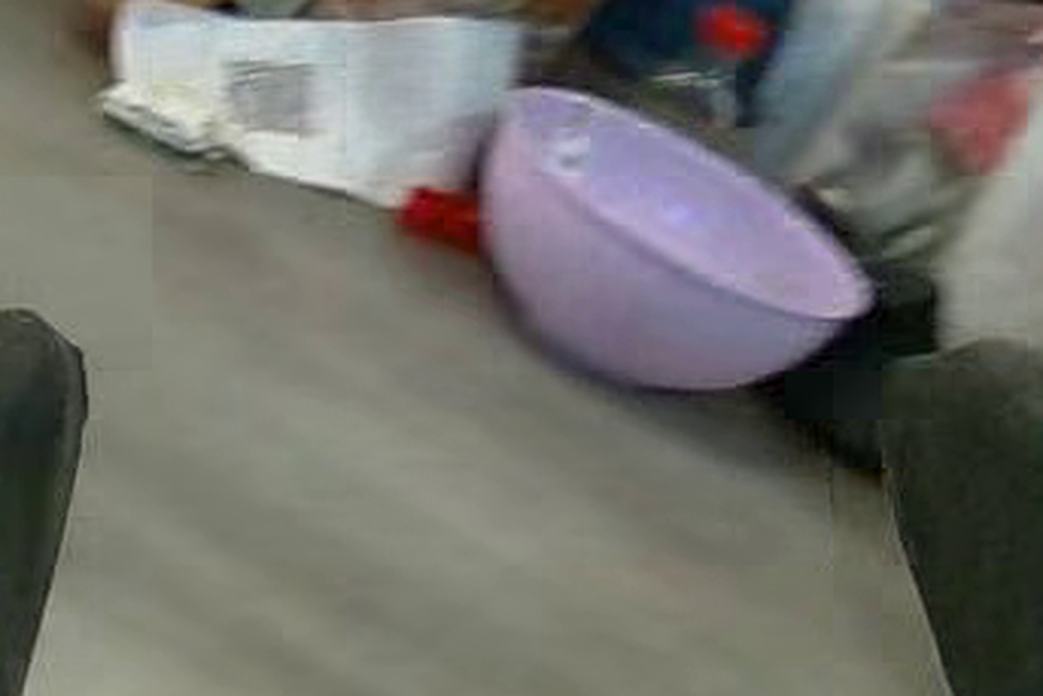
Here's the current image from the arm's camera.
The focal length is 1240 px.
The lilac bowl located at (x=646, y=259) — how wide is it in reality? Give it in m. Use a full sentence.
The lilac bowl located at (x=646, y=259) measures 0.122m across.
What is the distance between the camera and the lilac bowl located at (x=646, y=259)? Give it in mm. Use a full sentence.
From where the picture was taken, the lilac bowl located at (x=646, y=259) is about 379mm away.
